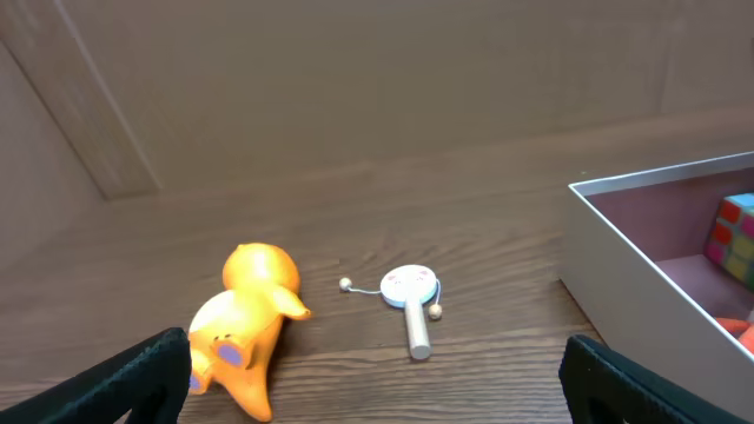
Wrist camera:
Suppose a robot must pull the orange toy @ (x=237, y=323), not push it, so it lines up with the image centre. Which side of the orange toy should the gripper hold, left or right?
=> right
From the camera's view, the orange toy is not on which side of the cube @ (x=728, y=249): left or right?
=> right
